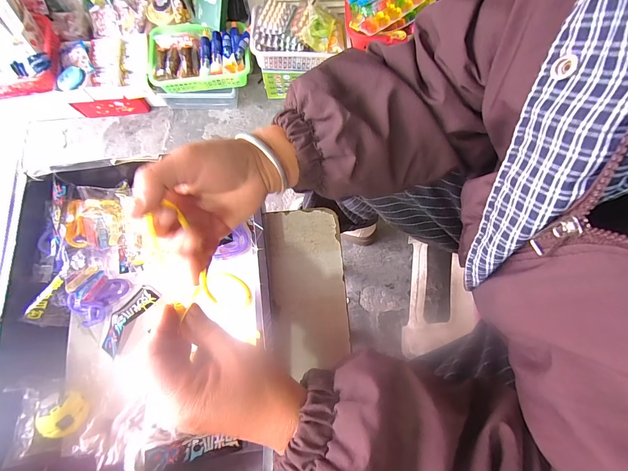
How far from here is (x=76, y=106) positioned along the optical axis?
85.8 centimetres

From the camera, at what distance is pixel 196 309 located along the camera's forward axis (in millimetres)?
236

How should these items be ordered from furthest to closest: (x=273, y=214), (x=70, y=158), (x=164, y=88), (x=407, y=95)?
(x=70, y=158) > (x=164, y=88) > (x=273, y=214) > (x=407, y=95)

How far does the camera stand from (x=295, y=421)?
0.206m

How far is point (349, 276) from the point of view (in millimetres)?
801

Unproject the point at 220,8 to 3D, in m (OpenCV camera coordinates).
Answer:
(-0.249, -0.605, 0.799)

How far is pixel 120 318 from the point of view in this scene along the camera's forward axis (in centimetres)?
35.0

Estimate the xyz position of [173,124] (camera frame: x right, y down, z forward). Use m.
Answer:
(-0.432, -0.342, 0.927)

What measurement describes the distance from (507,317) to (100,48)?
1.120 meters

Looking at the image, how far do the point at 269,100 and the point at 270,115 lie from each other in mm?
61

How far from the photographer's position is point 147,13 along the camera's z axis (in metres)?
0.849

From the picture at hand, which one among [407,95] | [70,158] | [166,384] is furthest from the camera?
[70,158]

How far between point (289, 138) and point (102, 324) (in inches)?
12.56

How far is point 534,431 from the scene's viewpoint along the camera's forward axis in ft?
0.675

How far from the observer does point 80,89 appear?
807mm

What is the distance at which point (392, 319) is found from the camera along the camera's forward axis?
76.7 cm

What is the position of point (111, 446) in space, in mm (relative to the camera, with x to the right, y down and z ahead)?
(-214, 224, 318)

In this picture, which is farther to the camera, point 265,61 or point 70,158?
point 70,158

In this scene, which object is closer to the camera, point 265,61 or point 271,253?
point 271,253

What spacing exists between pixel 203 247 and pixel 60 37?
3.217 feet

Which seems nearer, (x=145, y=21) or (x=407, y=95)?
(x=407, y=95)

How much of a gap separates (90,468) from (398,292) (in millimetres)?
661

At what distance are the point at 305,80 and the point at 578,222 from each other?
212mm
